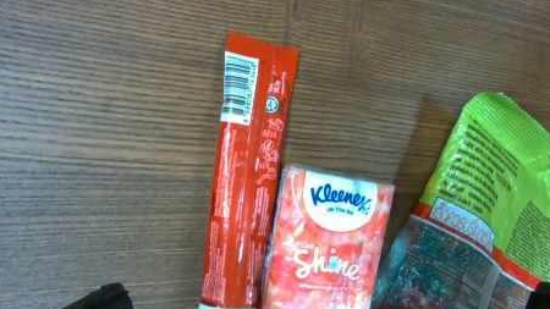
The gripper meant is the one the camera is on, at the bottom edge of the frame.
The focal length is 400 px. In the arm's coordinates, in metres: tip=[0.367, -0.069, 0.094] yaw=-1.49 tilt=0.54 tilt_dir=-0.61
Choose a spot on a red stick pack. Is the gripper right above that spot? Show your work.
Red stick pack: at (262, 64)
Going straight down, the gripper lands at: (257, 227)
Offset right in the image: about 0.004 m
Offset up in the image: about 0.076 m
Image right, in the arm's axes = (cos(yaw), sin(yaw)) = (cos(-1.49), sin(-1.49)) = (0.081, -0.997)
Image up, in the arm's axes = (-sin(yaw), cos(yaw)) = (0.997, 0.081)
Move = offset right * image right + offset up * image up = 0.004 * (0.081, -0.997) + 0.076 * (0.997, 0.081) = (0.076, 0.002) m
New position = tip + move = (0.367, -0.069) + (0.076, 0.002) = (0.443, -0.067) m
Length of the move = sqrt(0.076^2 + 0.002^2) = 0.076 m
Lined up (within 0.02 m)? 0.076 >= 0.02, so no
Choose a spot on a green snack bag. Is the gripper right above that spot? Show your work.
Green snack bag: at (487, 242)
Going straight down, the gripper lands at: (257, 227)
Offset right in the image: about 0.124 m
Offset up in the image: about -0.015 m
Image right, in the arm's axes = (cos(yaw), sin(yaw)) = (cos(-1.49), sin(-1.49)) = (0.081, -0.997)
Image up, in the arm's axes = (-sin(yaw), cos(yaw)) = (0.997, 0.081)
Move = offset right * image right + offset up * image up = 0.124 * (0.081, -0.997) + (-0.015) * (0.997, 0.081) = (-0.005, -0.125) m
New position = tip + move = (0.367, -0.069) + (-0.005, -0.125) = (0.362, -0.194) m
Length of the move = sqrt((-0.005)^2 + (-0.125)^2) = 0.125 m
Lined up (within 0.02 m)? 0.125 >= 0.02, so no
